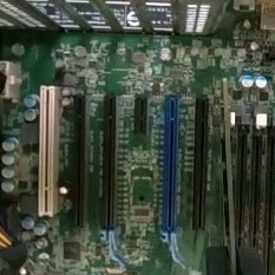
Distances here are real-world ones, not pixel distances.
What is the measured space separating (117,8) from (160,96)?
82mm

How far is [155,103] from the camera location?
0.32 meters

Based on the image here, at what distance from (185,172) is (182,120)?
36 millimetres

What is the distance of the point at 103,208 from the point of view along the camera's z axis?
325mm

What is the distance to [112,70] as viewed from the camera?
325 millimetres

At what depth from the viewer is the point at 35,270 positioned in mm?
335

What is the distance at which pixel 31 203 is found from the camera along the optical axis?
32.7 centimetres

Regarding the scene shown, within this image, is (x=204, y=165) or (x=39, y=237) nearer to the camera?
(x=204, y=165)

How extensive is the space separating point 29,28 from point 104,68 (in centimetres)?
5.6

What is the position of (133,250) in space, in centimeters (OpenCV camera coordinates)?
(-0.2, 7.9, 32.9)

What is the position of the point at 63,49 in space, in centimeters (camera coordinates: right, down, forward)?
(-5.0, -6.1, 32.7)

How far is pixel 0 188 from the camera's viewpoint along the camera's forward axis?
0.33 m

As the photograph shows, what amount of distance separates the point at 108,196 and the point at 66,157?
40 millimetres

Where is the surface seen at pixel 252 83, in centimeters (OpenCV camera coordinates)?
(7.8, -3.7, 30.8)

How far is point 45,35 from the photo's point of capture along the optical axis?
32.8cm

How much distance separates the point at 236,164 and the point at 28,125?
0.473 ft

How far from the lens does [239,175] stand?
1.040ft

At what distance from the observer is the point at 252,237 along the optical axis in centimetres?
31.8

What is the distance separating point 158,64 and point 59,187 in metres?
0.11
